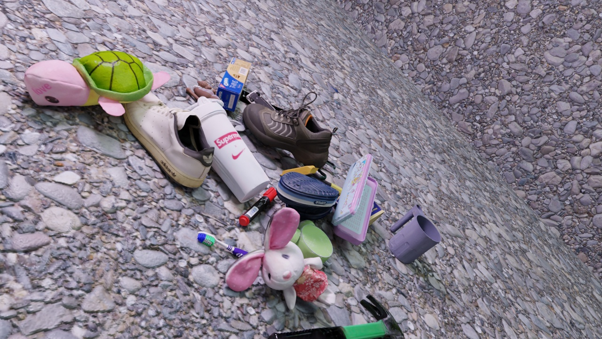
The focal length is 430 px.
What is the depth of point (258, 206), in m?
0.847
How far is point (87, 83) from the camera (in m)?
0.707
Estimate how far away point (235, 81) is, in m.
1.077
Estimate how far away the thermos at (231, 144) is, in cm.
86.0
